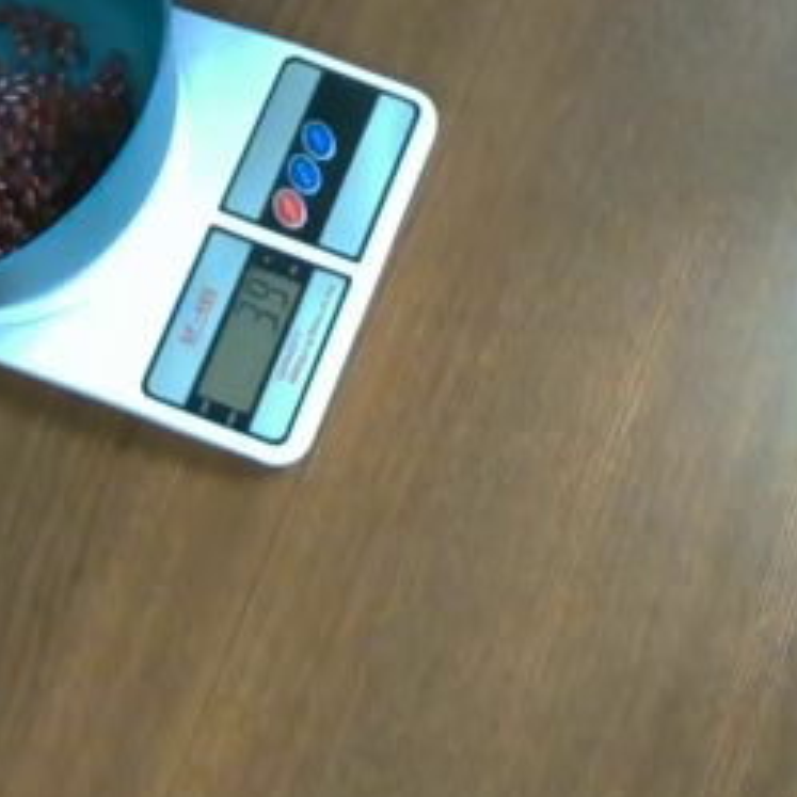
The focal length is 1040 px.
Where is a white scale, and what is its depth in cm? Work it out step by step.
Pixel: (200, 331)
Endpoints: (99, 399), (241, 29)
Size in the image = √((241 − 99)² + (399 − 29)²) = 396 px
Real size ≈ 15.2 cm
Distance = focal length × real size ÷ size in the image = 1040 × 15.2 ÷ 396 = 39.9 cm
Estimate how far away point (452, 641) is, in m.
0.365
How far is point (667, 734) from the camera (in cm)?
35.4
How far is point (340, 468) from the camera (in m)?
0.381
